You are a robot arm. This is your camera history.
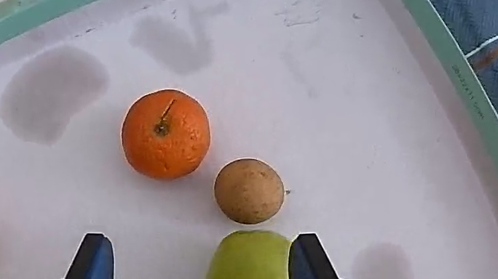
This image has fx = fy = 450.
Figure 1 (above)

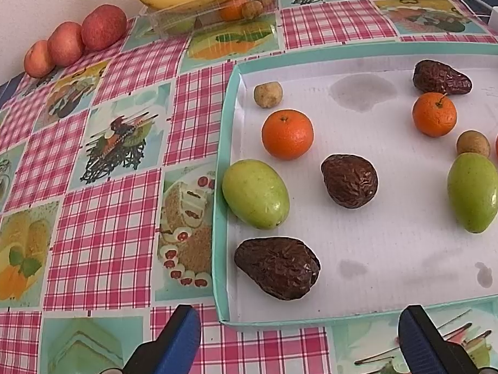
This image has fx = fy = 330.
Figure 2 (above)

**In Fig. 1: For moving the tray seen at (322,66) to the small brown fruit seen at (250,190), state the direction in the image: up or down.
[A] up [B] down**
B

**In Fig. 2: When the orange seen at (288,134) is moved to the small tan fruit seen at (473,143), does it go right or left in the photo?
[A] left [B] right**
B

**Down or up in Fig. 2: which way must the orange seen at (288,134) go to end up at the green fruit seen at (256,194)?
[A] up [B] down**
B

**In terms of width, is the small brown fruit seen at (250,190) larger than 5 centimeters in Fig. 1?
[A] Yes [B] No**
B

